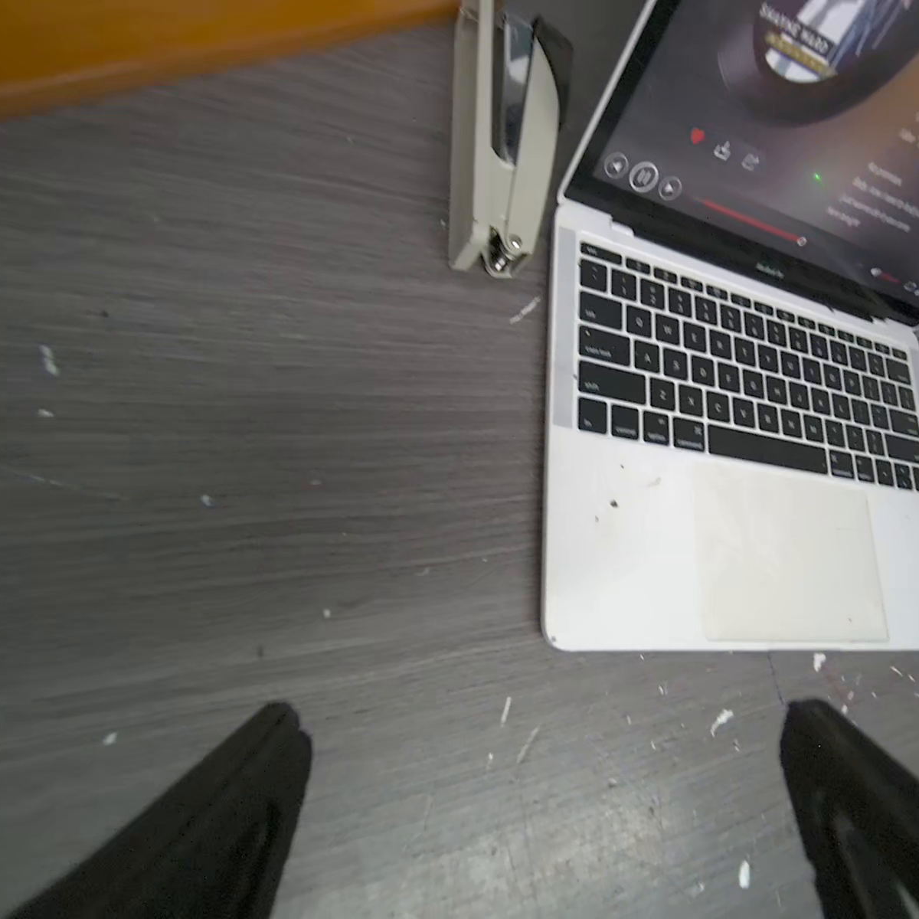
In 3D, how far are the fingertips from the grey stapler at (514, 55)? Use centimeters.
27.6cm

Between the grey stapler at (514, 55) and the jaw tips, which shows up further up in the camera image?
the grey stapler at (514, 55)

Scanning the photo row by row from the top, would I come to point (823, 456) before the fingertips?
yes

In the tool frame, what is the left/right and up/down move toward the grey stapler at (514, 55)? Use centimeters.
left by 1.0cm, up by 13.3cm

